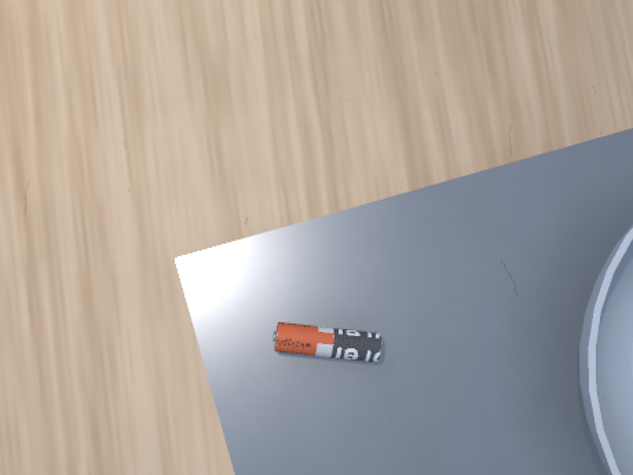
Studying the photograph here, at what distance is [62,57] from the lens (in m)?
0.292

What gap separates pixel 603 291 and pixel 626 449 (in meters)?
0.092

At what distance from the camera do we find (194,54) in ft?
0.983

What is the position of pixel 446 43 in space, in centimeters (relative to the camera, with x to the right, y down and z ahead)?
(6.9, -10.3, 31.4)

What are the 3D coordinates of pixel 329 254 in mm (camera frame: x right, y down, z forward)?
(6, 8, 288)

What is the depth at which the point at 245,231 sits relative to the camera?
0.288m

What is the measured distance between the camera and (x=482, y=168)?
1.003 ft

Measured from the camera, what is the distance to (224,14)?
304mm

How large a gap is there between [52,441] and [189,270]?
0.104 metres

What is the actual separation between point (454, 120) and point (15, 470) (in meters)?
0.280

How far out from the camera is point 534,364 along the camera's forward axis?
0.290 meters

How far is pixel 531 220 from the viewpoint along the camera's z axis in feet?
0.988

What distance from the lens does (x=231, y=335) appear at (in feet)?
0.909
